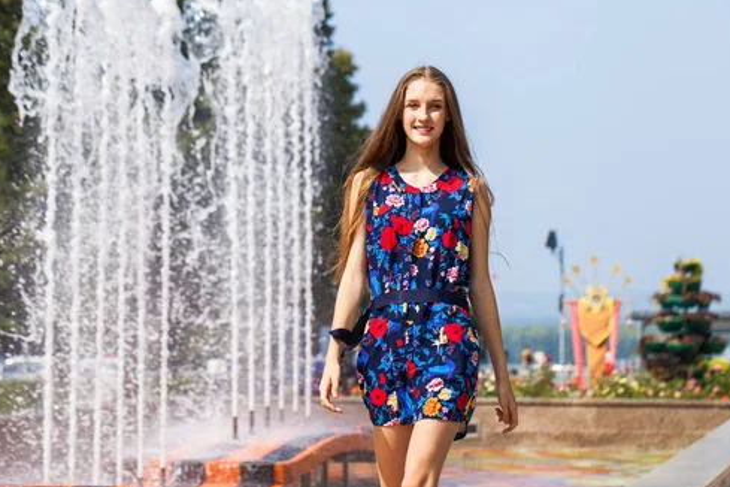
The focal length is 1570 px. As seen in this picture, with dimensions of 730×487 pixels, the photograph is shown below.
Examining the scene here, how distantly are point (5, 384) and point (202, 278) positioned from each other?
4.51m

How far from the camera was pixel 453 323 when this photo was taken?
4.36 meters

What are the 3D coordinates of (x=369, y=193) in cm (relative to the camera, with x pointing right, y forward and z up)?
(1, 455, 15)

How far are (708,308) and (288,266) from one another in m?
8.09

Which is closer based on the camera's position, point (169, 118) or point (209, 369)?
point (169, 118)

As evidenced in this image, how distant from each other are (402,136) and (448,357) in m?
0.73

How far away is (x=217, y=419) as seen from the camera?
16.7 meters

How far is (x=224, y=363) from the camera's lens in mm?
29678

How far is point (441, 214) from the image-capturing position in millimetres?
4428

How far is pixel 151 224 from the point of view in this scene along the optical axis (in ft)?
94.6

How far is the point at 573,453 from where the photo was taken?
16405 millimetres

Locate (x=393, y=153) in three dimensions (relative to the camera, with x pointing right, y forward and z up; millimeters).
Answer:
(84, 4626, 267)

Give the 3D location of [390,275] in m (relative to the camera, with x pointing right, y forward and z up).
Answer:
(0.07, 4.45, -0.09)

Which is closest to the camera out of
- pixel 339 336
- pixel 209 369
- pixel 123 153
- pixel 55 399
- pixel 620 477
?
pixel 339 336

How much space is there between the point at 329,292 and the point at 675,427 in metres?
17.5

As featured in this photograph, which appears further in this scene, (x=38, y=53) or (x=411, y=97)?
(x=38, y=53)

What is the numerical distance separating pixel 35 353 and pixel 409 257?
115 ft

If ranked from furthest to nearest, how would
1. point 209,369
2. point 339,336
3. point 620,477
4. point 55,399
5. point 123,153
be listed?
point 209,369 → point 55,399 → point 123,153 → point 620,477 → point 339,336

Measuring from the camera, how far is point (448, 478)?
43.2ft

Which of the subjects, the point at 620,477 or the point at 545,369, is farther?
the point at 545,369

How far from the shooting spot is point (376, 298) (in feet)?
14.7

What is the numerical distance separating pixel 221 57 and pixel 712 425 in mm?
7934

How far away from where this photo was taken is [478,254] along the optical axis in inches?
176
